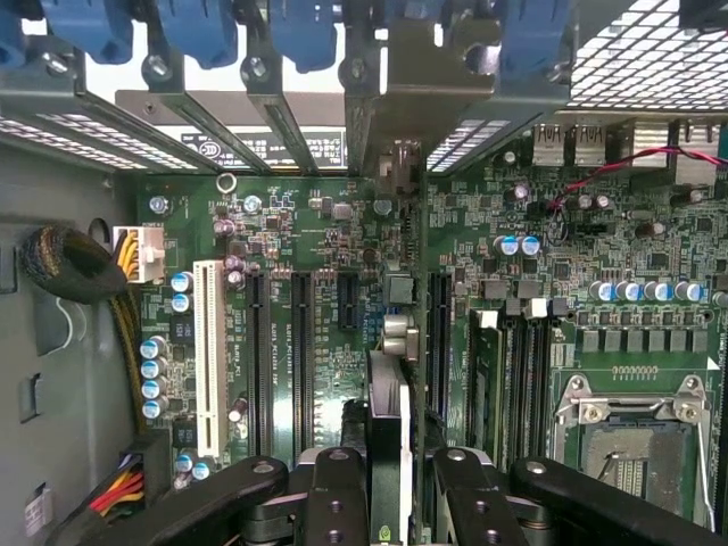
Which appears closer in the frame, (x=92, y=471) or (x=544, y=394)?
(x=92, y=471)

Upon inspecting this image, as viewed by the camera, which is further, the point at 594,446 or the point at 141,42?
the point at 594,446

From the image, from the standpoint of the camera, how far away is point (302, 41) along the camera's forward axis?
8.3 cm

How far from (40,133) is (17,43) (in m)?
0.045

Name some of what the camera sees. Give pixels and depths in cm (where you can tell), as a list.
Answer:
- gpu [387,420]
- motherboard [546,261]: 20.5 cm

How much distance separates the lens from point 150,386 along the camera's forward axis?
0.644 feet

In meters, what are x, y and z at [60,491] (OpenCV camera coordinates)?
(-0.109, 0.077, 0.160)

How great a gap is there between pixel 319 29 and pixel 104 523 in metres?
0.181

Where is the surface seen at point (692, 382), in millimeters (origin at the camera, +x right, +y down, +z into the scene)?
(158, 50, 212)

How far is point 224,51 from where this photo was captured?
85 mm

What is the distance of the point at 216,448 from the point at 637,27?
206 mm

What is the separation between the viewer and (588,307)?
0.681ft

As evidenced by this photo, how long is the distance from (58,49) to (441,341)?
0.167 meters

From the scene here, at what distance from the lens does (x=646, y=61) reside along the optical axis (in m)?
0.122

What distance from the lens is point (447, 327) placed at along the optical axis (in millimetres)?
202

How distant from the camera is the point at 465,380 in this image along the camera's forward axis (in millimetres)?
208

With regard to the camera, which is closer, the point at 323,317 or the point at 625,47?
the point at 625,47

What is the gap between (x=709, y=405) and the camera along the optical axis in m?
0.209
